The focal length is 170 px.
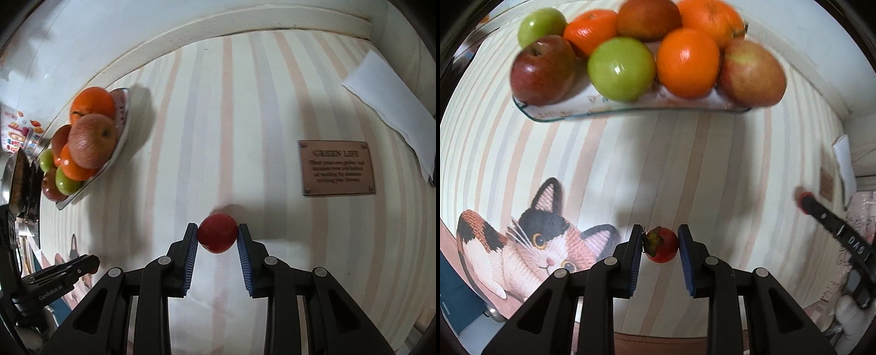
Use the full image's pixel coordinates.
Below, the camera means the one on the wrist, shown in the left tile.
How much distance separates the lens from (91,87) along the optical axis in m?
0.157

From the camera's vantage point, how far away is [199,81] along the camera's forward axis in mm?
180

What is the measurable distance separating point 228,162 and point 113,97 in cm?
22.0

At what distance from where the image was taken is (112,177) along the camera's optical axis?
0.198 m

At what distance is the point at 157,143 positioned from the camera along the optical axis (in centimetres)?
18.0

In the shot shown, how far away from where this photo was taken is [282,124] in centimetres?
13.7

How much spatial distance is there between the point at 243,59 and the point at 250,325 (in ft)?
0.948

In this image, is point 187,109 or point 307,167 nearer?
point 307,167

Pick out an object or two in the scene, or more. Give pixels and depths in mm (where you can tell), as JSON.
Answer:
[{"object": "brown plaque", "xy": [336, 168], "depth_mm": 115}, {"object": "white folded paper", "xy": [393, 107]}]

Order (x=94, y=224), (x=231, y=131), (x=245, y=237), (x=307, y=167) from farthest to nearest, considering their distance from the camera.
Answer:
(x=94, y=224), (x=231, y=131), (x=307, y=167), (x=245, y=237)

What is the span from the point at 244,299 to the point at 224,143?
14.1 cm

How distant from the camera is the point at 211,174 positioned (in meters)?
0.150

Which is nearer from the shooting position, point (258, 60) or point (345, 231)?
point (345, 231)

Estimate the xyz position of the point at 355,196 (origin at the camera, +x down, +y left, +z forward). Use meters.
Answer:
(0.009, -0.116, 0.105)

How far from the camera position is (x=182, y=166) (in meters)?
0.162

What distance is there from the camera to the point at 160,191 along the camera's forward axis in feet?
0.544

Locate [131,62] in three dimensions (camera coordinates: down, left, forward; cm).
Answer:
(-23.6, 16.4, 22.8)

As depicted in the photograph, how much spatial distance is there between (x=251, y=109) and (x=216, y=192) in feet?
0.283
